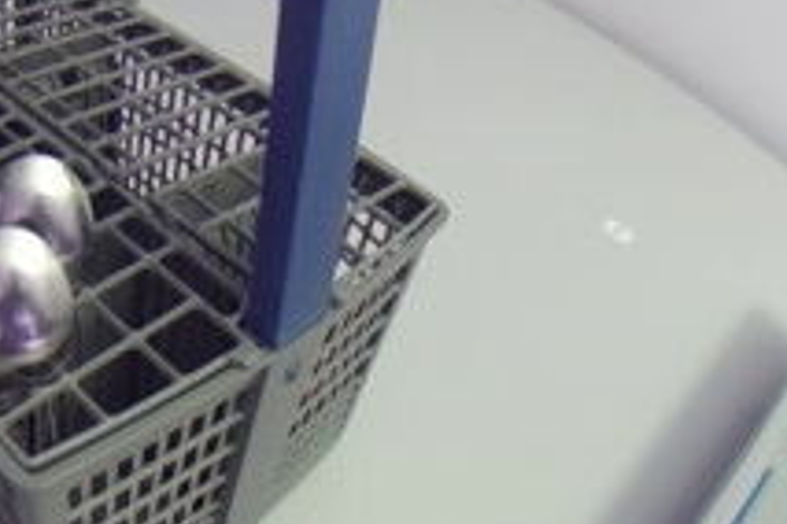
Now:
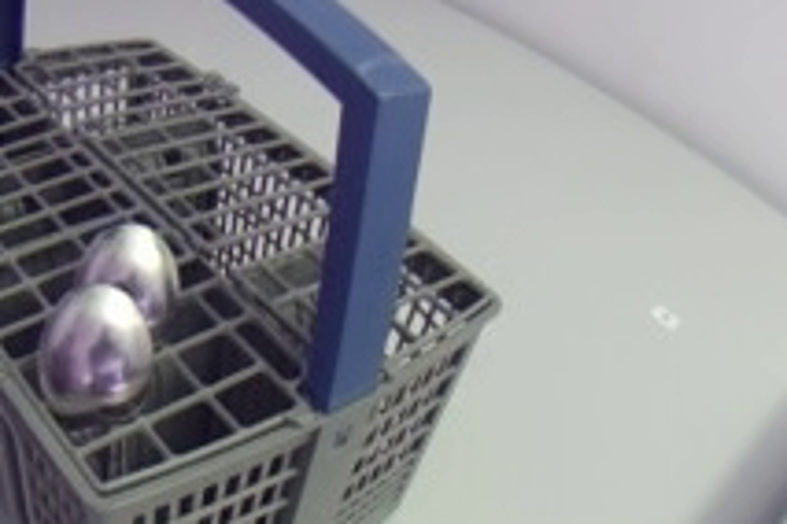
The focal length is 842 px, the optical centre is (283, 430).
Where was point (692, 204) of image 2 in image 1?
[643, 112]
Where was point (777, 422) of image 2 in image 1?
[737, 339]
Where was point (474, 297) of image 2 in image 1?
[419, 205]
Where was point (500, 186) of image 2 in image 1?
[441, 94]
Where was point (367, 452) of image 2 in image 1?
[312, 384]
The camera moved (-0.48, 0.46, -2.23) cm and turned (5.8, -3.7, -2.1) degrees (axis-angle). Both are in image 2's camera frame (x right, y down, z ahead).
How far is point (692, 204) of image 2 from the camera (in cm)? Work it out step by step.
Match in image 1: (643, 112)
Lens distortion: too large to triangulate
Depth: about 58.2 cm
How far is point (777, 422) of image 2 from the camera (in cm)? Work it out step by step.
Match in image 1: (737, 339)
Lens distortion: too large to triangulate
Depth: about 43.2 cm
